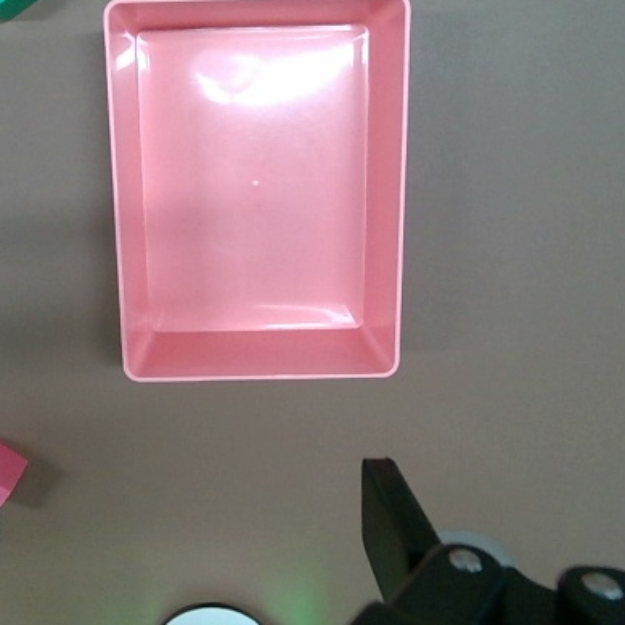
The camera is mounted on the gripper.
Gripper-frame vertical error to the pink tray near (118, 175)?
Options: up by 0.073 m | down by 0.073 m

up by 0.073 m

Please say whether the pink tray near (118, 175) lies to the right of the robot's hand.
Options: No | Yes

No

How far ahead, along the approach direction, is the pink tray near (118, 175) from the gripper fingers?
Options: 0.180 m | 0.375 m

0.375 m

